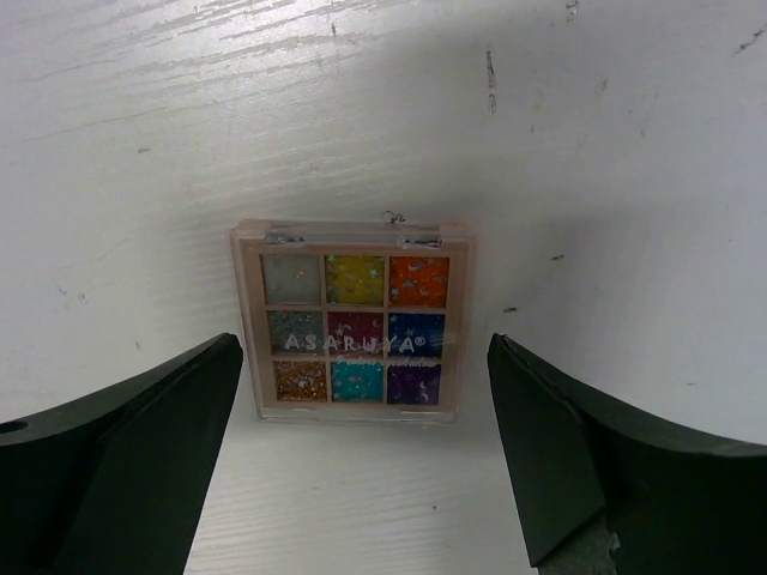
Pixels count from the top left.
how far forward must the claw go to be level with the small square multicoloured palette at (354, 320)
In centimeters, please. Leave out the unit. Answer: 0.6
